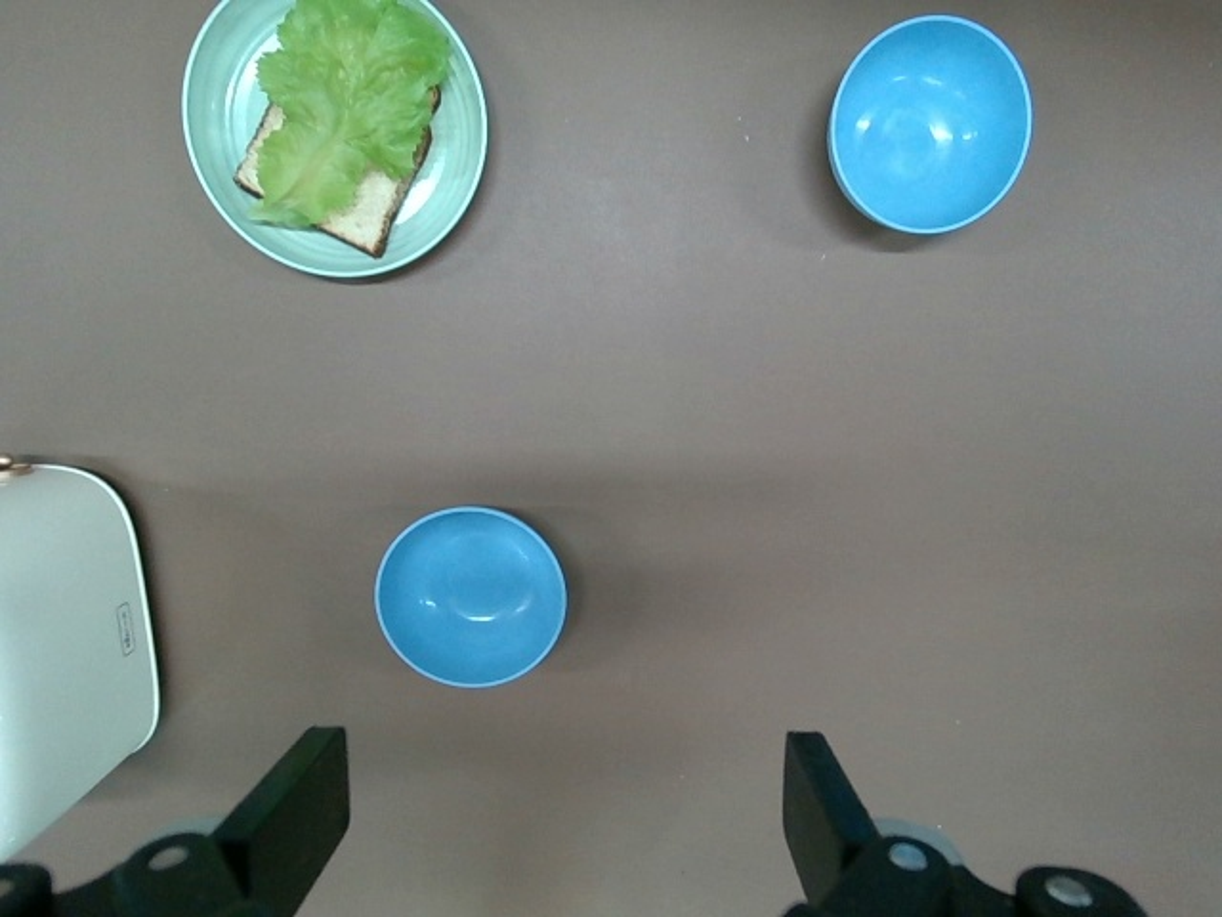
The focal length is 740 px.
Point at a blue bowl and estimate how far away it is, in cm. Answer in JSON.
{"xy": [468, 593], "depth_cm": 56.8}
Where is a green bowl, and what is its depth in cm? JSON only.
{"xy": [222, 96], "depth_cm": 49.4}
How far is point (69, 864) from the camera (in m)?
0.610
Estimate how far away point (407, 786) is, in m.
0.607
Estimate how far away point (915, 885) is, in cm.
9.7
